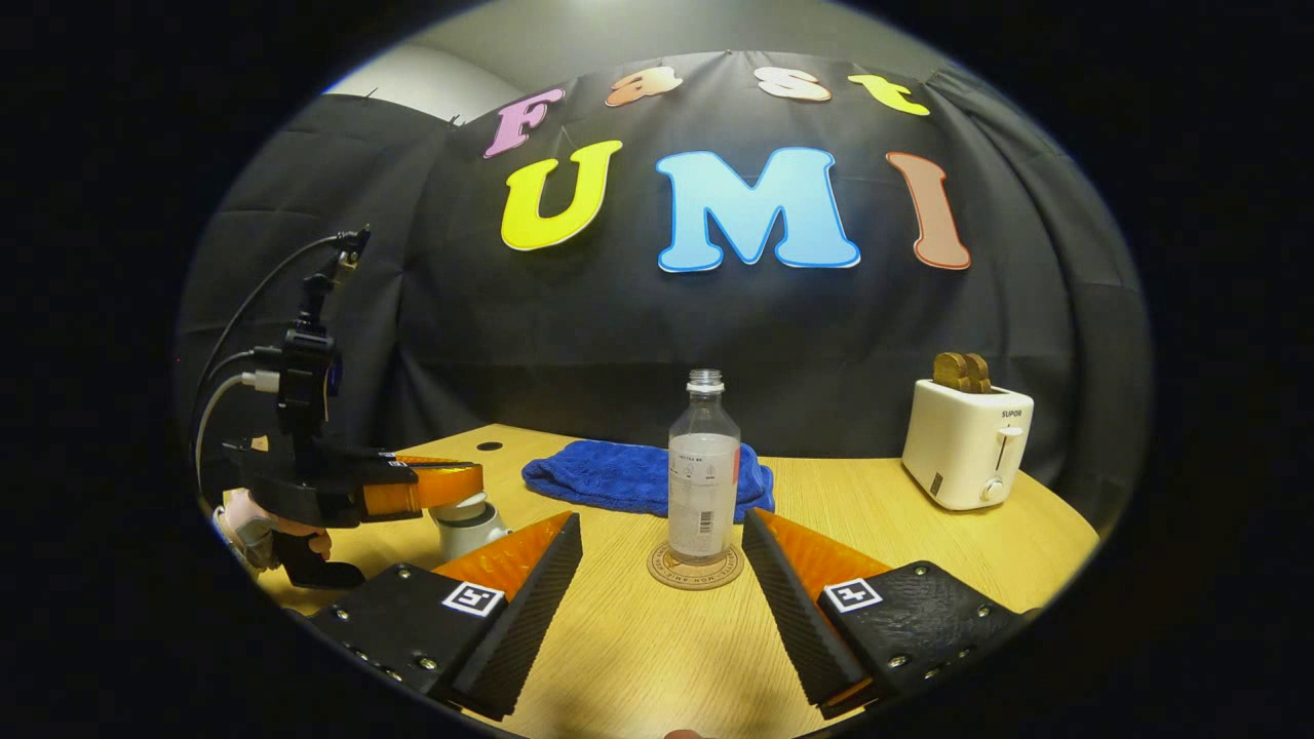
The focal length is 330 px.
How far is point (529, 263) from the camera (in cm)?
68.0
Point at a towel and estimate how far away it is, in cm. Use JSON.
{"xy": [609, 475], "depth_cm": 43.4}
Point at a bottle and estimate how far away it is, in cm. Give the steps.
Location: (704, 432)
Edge pixels: (668, 467), (738, 467)
Span in the image = 738 - 668 = 70 px
Physical span: about 5.6 cm
Distance = focal length * physical span / span in the image = 330 * 5.6 / 70 = 26.4 cm
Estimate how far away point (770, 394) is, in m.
0.554
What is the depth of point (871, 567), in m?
0.078
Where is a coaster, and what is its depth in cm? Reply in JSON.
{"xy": [682, 576], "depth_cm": 24.9}
